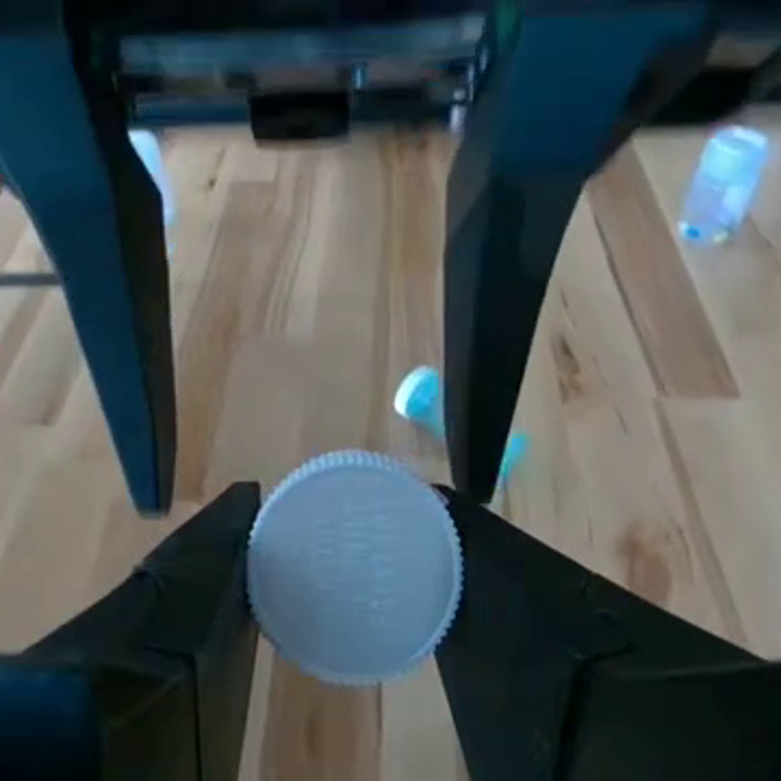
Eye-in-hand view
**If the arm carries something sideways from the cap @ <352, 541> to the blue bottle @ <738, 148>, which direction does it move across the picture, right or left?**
right

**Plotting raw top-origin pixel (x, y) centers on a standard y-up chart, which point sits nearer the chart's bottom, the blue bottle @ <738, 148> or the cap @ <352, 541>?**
the blue bottle

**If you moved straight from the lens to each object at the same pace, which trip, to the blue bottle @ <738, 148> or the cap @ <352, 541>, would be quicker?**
the cap

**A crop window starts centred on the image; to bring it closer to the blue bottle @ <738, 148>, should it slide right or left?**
right

